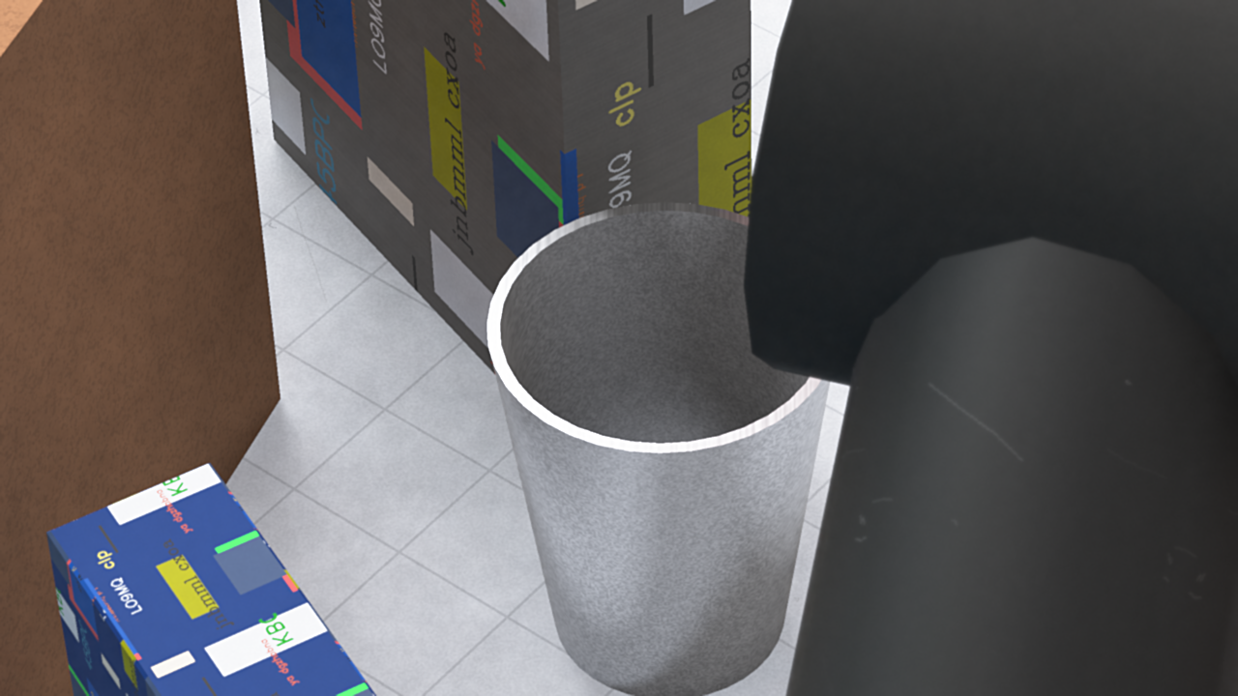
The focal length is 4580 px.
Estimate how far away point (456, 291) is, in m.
1.273
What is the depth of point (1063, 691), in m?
0.595
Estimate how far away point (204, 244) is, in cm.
119.0
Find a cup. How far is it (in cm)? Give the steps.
Position in the image: (650, 519)
Edge pixels: (621, 207), (735, 683)
Span in the image = √((735 - 621)² + (683 - 207)²) = 489 px
True span ≈ 12.9 cm
Depth = focal length × true span / span in the image = 4580 × 12.9 / 489 = 120.8 cm
